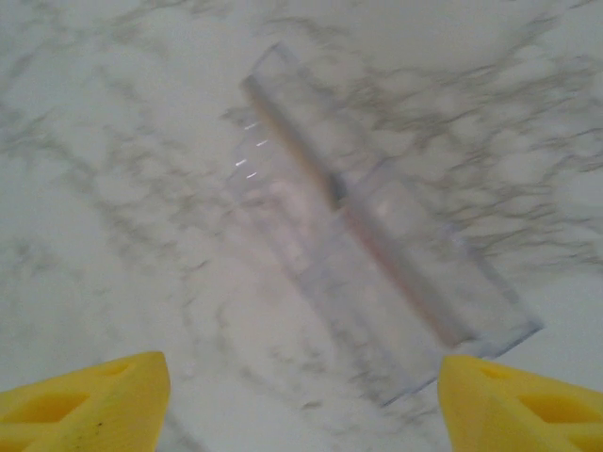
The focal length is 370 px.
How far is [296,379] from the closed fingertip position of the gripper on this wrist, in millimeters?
205

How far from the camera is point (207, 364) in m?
0.313

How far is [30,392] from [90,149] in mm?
403

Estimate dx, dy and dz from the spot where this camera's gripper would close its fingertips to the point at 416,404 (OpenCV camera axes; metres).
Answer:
(0.077, 0.082, 0.155)

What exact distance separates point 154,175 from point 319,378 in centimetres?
24.6

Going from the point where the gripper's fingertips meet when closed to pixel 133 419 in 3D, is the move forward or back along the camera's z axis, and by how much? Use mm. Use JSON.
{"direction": "back", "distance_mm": 17}

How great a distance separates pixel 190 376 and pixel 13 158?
14.55 inches

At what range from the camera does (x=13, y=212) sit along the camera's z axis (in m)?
0.443

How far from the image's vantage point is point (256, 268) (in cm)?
30.9

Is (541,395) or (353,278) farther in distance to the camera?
(353,278)

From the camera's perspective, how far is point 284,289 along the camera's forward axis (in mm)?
297

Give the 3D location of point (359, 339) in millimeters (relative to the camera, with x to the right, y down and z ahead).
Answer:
(42, 80, 269)

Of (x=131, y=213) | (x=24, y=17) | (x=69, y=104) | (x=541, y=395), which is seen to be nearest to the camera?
(x=541, y=395)

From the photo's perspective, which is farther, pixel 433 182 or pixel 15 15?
pixel 15 15

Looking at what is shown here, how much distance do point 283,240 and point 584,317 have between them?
20.8cm

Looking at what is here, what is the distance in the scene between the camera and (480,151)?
259 millimetres

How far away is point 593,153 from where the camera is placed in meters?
0.233

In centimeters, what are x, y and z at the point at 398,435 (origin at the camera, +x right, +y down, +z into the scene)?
(6.6, 14.0, 25.0)

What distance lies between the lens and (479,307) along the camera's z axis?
0.244 meters

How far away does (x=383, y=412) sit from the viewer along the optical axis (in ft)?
0.838

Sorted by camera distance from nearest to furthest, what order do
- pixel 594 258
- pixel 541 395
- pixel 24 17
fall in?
pixel 541 395 → pixel 594 258 → pixel 24 17

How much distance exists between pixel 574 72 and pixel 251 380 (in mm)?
321

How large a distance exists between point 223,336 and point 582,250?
0.870 feet

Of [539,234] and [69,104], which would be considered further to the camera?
[69,104]

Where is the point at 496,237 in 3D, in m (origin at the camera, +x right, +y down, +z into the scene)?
(0.130, 0.006, 0.247)

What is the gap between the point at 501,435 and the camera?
66 millimetres

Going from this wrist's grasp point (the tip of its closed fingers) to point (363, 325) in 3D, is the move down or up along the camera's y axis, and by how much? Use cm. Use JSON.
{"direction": "down", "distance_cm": 3.4}
